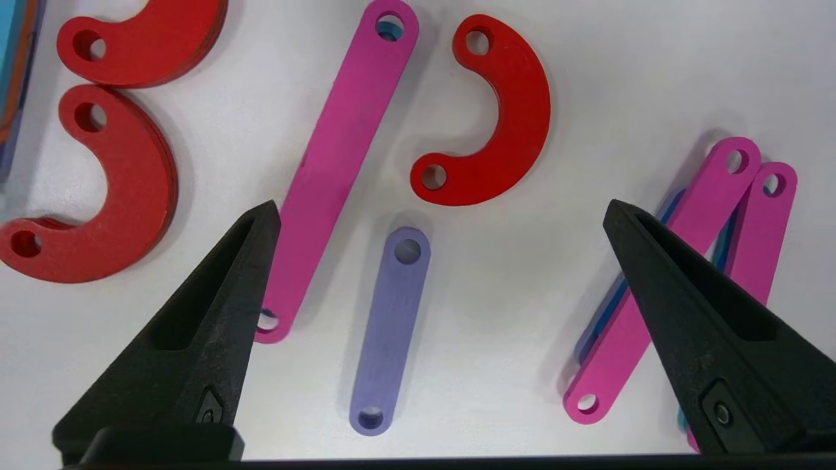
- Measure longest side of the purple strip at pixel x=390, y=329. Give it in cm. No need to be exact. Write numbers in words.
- Nine centimetres.
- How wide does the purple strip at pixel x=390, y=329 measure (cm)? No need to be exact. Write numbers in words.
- Two centimetres.
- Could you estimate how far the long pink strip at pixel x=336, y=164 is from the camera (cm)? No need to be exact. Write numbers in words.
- Fifteen centimetres.
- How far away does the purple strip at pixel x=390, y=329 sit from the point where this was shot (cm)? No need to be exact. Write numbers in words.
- Sixteen centimetres.
